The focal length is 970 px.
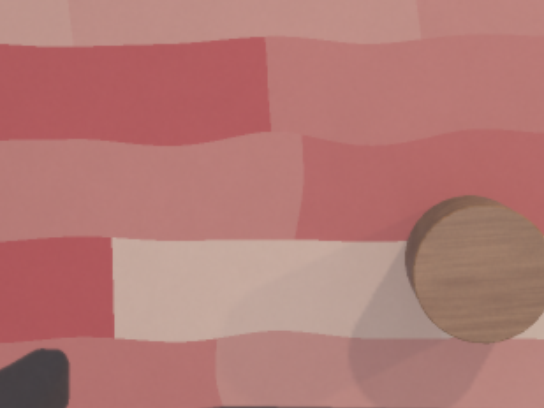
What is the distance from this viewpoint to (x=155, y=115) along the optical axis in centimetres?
25.2

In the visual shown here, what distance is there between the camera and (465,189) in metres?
0.250

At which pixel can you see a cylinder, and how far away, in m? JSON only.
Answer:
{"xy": [479, 269], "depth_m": 0.227}

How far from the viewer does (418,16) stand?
9.68 inches

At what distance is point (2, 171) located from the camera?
0.256 m

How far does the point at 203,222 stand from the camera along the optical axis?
0.834ft
